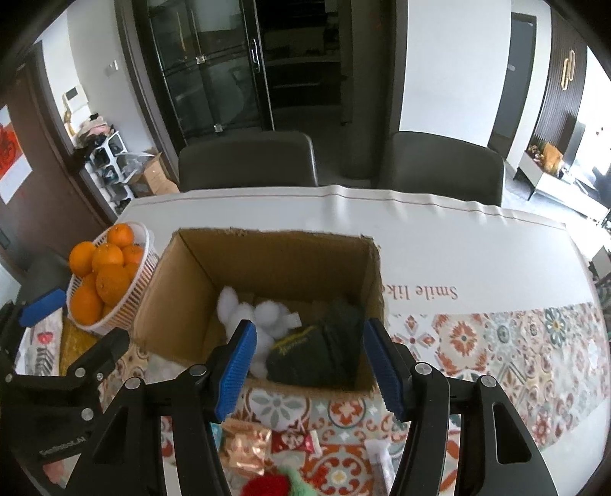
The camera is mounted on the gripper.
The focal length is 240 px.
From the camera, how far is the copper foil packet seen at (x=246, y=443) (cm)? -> That's 21.2 cm.
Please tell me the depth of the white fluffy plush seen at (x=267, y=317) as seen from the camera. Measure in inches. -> About 10.8 in from the camera.
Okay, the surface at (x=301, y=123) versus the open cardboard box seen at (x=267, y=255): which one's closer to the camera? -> The open cardboard box seen at (x=267, y=255) is nearer.
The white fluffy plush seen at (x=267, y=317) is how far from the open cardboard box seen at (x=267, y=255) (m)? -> Looks like 0.076 m.
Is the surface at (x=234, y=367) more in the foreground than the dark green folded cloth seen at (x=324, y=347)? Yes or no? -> Yes
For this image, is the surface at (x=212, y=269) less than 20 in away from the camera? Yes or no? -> Yes
